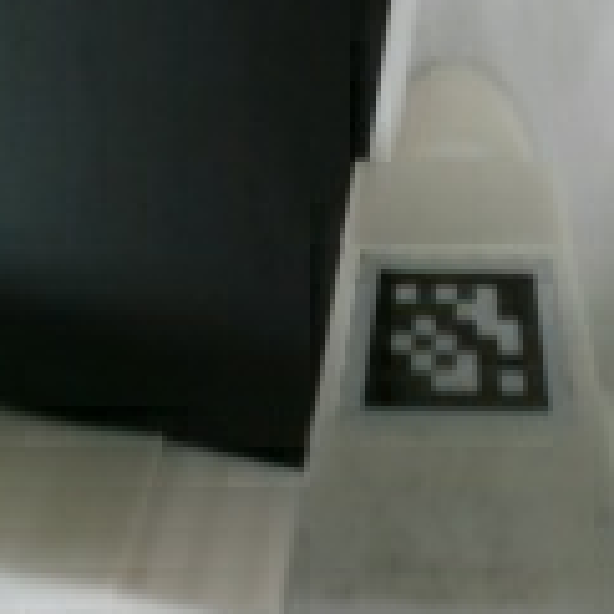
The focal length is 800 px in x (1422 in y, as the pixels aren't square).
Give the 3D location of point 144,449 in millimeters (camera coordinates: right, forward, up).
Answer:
(-34, 174, -17)

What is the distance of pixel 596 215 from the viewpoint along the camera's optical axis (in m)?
0.150

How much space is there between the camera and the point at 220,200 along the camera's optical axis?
16.1cm

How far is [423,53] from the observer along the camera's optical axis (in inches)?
5.77

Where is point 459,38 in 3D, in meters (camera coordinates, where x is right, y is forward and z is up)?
(0.028, 0.145, 0.028)

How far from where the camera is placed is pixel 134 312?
17.0 centimetres

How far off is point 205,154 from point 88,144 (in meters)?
0.023

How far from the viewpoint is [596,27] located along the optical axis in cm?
14.1

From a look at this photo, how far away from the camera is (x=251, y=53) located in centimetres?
15.2

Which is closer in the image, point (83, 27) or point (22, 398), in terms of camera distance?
point (83, 27)

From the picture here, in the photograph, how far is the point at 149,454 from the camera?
172 mm

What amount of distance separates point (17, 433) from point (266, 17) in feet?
0.239

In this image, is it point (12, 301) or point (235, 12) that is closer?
point (235, 12)

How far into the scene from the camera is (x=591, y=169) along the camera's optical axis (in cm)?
14.8

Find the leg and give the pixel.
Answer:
(459,332)

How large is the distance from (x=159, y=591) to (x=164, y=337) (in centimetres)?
3.2

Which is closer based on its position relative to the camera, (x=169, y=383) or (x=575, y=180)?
(x=575, y=180)

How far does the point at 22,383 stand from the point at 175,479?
0.035 meters
